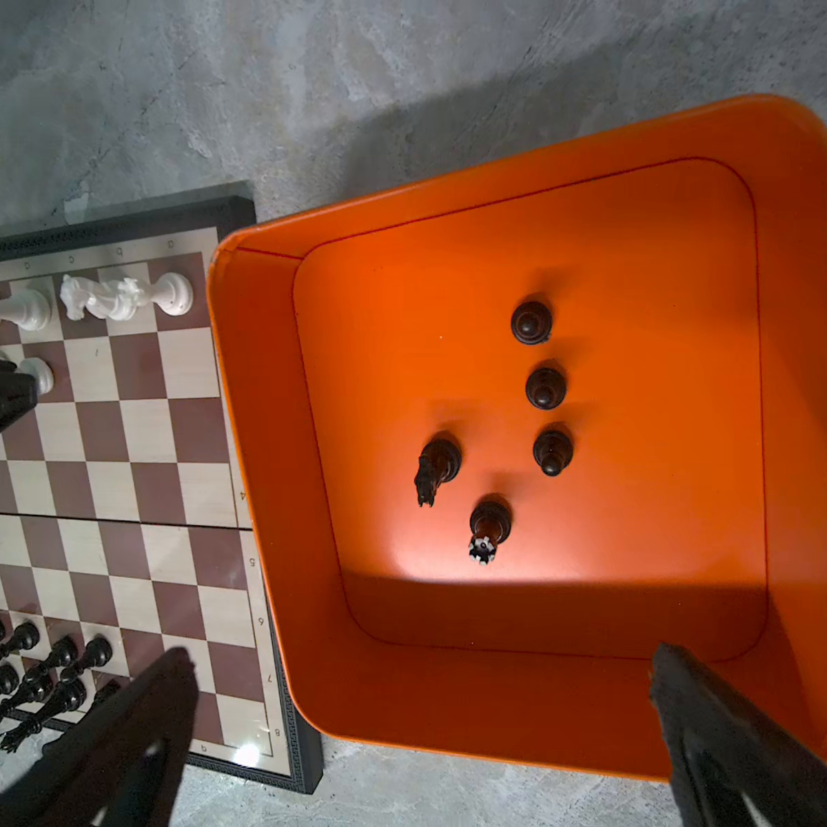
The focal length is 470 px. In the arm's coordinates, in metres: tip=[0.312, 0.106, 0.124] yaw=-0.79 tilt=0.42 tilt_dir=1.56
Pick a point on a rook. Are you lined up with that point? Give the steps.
Rook: at (490, 526)
Going straight down, the gripper lands at: (495, 485)
Offset right in the image ≈ 0.000 m
Offset up in the image ≈ -0.013 m
Image right, in the arm's axes = (cos(yaw), sin(yaw)) = (cos(-0.79), sin(-0.79)) = (0.704, -0.710)
Image up, in the arm's axes = (-sin(yaw), cos(yaw)) = (0.710, 0.704)
Move = offset right × image right + offset up × image up = 0.000 × (0.704, -0.710) + (-0.013) × (0.710, 0.704) = (-0.009, -0.009) m
Target = tip + move = (0.312, 0.106) + (-0.009, -0.009) = (0.303, 0.097) m
Length of the move = √((-0.009)² + (-0.009)²) = 0.013 m
Lined up (within 0.02 m)? 0.013 < 0.02, so yes
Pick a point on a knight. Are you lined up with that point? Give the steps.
Knight: at (436, 462)
Going straight down, the gripper lands at: (495, 485)
Offset right in the image ≈ -0.022 m
Offset up in the image ≈ 0.012 m
Image right, in the arm's axes = (cos(yaw), sin(yaw)) = (cos(-0.79), sin(-0.79)) = (0.704, -0.710)
Image up, in the arm's axes = (-sin(yaw), cos(yaw)) = (0.710, 0.704)
Move = offset right × image right + offset up × image up = -0.022 × (0.704, -0.710) + 0.012 × (0.710, 0.704) = (-0.007, 0.024) m
Target = tip + move = (0.312, 0.106) + (-0.007, 0.024) = (0.305, 0.130) m
Length of the move = √((-0.007)² + 0.024²) = 0.025 m
Lined up (within 0.02 m)? 0.025 ≥ 0.02, so no
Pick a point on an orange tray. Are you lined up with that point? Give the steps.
Orange tray: at (801, 300)
Going straight down, the gripper lands at: (495, 485)
Offset right in the image ≈ 0.087 m
Offset up in the image ≈ 0.071 m
Image right, in the arm's axes = (cos(yaw), sin(yaw)) = (cos(-0.79), sin(-0.79)) = (0.704, -0.710)
Image up, in the arm's axes = (-sin(yaw), cos(yaw)) = (0.710, 0.704)
Move = offset right × image right + offset up × image up = 0.087 × (0.704, -0.710) + 0.071 × (0.710, 0.704) = (0.112, -0.012) m
Target = tip + move = (0.312, 0.106) + (0.112, -0.012) = (0.424, 0.094) m
Length of the move = √(0.112² + (-0.012)²) = 0.113 m
Lined up (within 0.02 m)? 0.113 ≥ 0.02, so no
